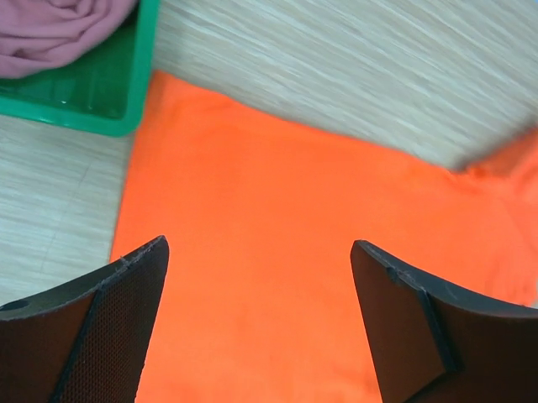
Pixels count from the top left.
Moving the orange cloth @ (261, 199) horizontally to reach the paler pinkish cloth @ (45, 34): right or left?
Left.
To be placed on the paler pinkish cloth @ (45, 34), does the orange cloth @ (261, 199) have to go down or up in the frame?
Up.
